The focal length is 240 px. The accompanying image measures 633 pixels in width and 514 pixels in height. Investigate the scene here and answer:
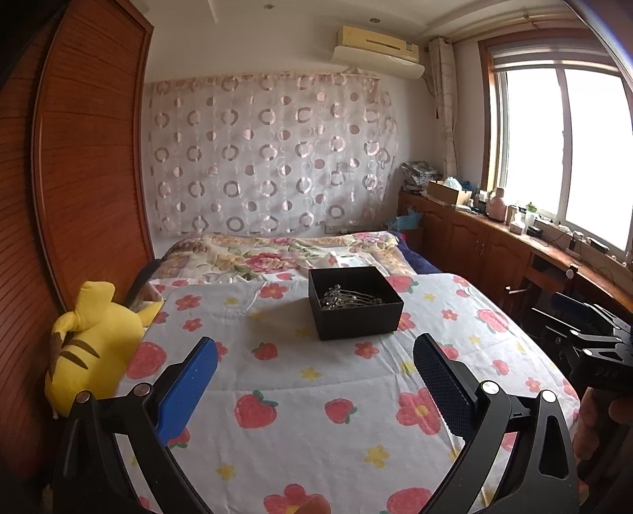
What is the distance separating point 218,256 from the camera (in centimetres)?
119.6

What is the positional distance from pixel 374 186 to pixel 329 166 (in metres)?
0.470

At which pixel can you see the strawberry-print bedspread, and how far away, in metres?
[317, 395], 0.263 metres

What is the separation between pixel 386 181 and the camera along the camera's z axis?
2171 mm

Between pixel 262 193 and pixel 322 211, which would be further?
pixel 322 211

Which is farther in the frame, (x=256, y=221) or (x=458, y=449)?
(x=256, y=221)

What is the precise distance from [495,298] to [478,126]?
1477 mm

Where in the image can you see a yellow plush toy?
(93, 344)

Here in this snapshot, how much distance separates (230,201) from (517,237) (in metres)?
2.172

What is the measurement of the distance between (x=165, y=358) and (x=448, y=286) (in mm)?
571

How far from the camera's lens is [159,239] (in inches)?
76.79

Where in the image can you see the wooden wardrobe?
(79, 178)

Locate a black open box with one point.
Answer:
(356,306)

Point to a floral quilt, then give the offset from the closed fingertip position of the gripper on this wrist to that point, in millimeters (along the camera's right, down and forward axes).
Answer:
(285, 253), offset (-169, -122, 1203)

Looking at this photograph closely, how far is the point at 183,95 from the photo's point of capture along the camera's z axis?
1455mm

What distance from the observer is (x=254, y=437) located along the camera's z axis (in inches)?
8.08

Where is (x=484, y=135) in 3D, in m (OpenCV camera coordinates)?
(1.429, -1.137, 1.467)

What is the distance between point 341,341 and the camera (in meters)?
0.350

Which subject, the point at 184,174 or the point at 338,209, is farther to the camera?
the point at 338,209

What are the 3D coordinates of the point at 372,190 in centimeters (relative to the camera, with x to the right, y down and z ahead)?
(53.6, -74.5, 218.1)

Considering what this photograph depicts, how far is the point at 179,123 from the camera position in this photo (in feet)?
5.131

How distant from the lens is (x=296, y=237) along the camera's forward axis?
89.11 inches
